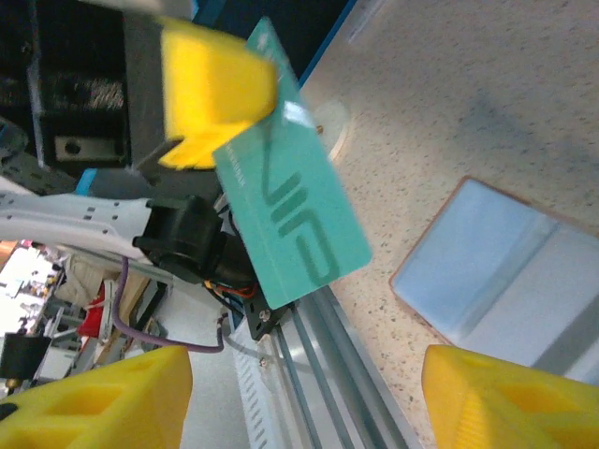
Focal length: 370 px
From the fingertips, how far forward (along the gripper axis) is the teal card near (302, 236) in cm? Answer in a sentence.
The forward distance from the fingertips along the approach axis to the teal card near (302, 236) is 3.4 cm.
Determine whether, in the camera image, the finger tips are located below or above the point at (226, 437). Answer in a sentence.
In the camera image, the finger tips are above the point at (226, 437).
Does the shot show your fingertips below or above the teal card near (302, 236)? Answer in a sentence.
The fingertips appear below the teal card near (302, 236) in the shot.
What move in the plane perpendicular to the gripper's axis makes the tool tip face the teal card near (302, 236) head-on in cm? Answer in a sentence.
To center the teal card near (302, 236) on the tool axis, the gripper moves 0.1 cm left and 1.9 cm up.
